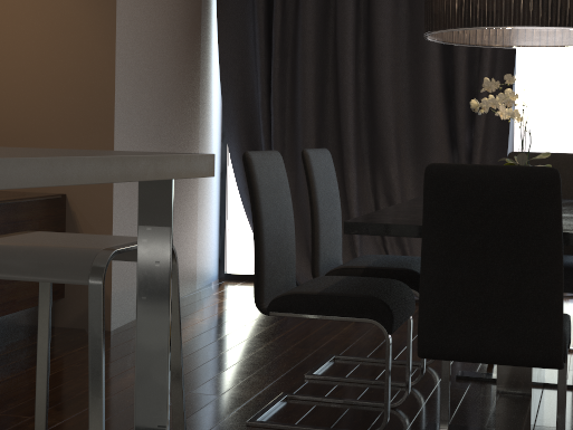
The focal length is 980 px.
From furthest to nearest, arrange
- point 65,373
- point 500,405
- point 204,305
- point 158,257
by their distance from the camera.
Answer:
1. point 204,305
2. point 65,373
3. point 500,405
4. point 158,257

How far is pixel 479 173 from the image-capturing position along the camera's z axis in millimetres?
2639

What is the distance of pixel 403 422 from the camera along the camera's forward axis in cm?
357

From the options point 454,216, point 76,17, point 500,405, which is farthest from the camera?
point 76,17

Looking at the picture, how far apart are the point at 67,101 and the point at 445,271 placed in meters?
2.91

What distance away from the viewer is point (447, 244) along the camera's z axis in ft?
8.93

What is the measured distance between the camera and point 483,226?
8.78 feet

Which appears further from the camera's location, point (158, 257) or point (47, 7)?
point (47, 7)

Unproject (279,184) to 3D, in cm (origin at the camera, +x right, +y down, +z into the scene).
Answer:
(-2, -11, 368)

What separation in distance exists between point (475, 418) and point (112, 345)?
6.25 feet

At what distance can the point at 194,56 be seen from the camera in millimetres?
6161

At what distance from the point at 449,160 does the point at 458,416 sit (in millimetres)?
2880

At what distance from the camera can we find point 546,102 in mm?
6190

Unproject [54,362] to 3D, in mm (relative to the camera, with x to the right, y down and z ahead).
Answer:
(-1011, 641, 4435)

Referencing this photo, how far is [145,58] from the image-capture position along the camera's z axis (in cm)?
537

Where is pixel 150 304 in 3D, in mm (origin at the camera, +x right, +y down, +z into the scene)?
(-244, 160, 1805)

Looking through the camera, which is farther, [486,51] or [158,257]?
[486,51]

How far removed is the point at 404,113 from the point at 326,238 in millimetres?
2301

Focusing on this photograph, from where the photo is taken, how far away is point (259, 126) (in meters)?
6.59

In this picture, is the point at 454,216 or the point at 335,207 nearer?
the point at 454,216

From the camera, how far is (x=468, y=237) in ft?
8.85

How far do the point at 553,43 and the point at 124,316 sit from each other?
268 centimetres

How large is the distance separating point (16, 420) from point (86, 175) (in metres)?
2.36
